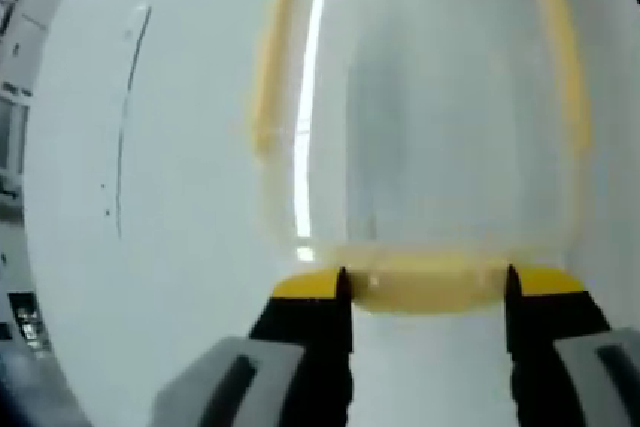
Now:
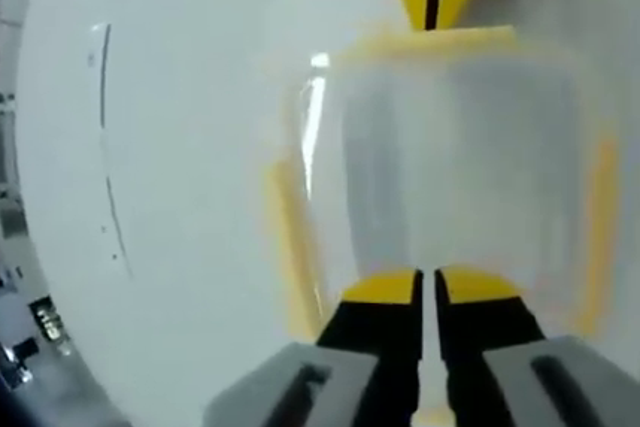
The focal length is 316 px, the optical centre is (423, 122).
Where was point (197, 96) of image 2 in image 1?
[226, 56]
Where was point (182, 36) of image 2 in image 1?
[220, 11]
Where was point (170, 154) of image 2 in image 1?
[190, 106]
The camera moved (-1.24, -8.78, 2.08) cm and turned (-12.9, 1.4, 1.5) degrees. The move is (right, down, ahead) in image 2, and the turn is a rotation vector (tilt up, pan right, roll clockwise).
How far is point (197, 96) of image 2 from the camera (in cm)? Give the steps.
Same point in image 1: (226, 56)
Lens distortion: too large to triangulate
Estimated depth: about 19.9 cm
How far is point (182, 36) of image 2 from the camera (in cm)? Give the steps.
Same point in image 1: (220, 11)
Lens distortion: too large to triangulate
Estimated depth: about 19.9 cm
